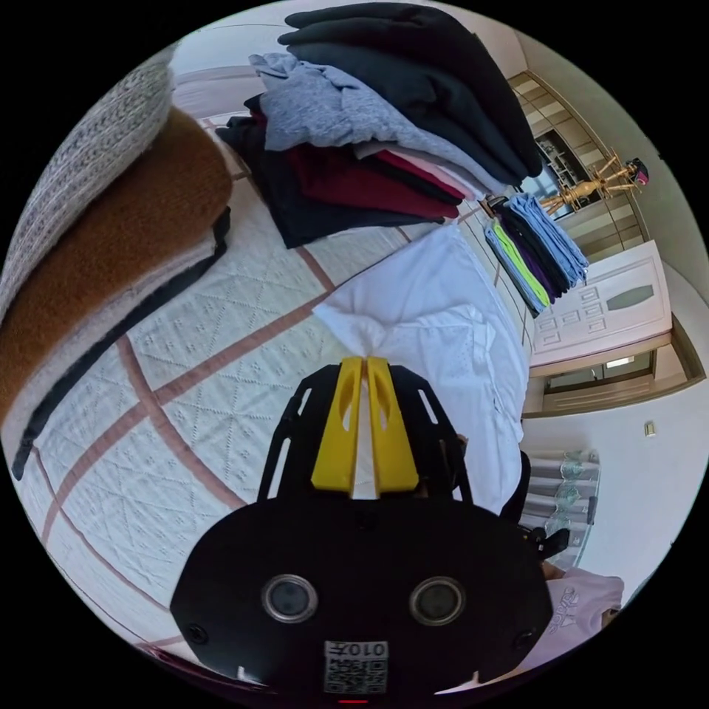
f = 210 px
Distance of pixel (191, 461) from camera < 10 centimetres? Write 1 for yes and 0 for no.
0
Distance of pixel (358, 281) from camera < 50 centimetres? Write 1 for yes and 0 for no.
1
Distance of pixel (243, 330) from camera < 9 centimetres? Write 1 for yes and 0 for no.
0
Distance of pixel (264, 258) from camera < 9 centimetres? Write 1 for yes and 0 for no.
0
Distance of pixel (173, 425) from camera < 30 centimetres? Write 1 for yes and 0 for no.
1
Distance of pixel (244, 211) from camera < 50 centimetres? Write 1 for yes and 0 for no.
1
